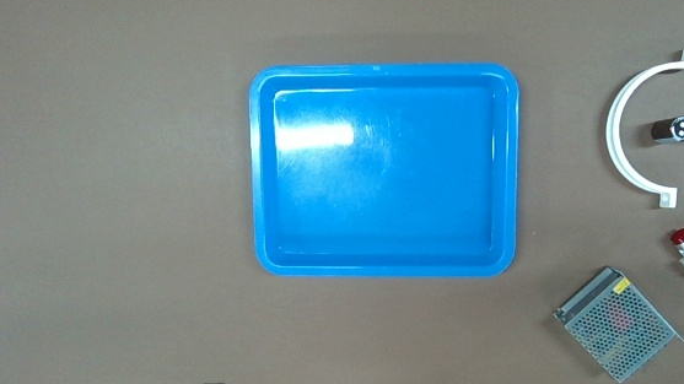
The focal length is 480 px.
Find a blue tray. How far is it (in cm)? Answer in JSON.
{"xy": [383, 165], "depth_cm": 62.1}
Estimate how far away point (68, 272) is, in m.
0.652
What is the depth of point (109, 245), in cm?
64.6
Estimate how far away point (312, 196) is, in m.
0.628
